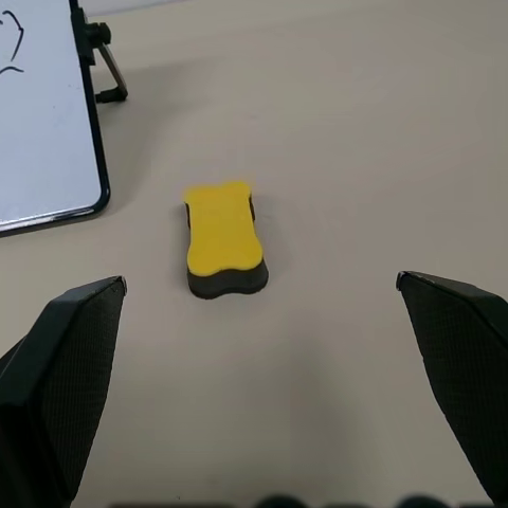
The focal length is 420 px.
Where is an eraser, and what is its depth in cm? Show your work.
Pixel: (222, 238)
Edge pixels: (189, 244), (257, 235)
Apparent size = √((257 - 189)² + (244 - 235)²) = 69 px
True size ≈ 3.1 cm
Distance from the camera = focal length · true size / apparent size = 420 · 3.1 / 69 = 18.9 cm
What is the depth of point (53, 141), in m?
0.23
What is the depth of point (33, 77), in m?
0.24
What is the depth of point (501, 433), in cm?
6.7
